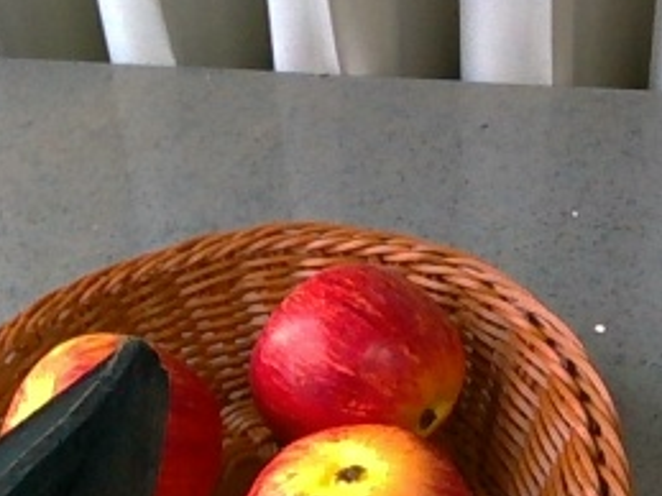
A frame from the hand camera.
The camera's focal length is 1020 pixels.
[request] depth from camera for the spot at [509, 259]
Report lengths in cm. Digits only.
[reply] 52.0
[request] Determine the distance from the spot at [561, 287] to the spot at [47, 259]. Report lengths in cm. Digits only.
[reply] 26.6
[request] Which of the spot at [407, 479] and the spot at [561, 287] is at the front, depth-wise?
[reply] spot at [407, 479]
